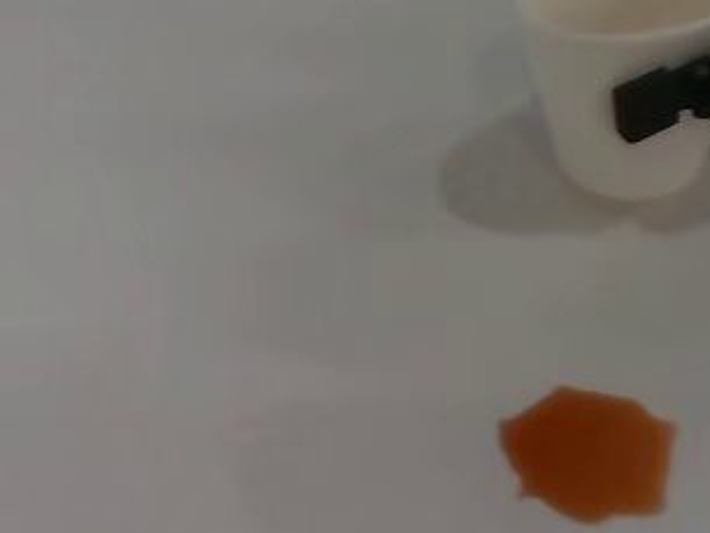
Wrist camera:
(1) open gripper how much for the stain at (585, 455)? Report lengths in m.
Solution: roughly 0.047 m
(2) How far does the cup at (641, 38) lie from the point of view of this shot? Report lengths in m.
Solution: 0.407 m or so.
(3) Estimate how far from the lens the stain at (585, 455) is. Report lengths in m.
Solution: Roughly 0.399 m from the viewpoint.
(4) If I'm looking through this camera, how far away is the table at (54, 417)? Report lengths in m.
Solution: It's roughly 0.406 m from the lens.
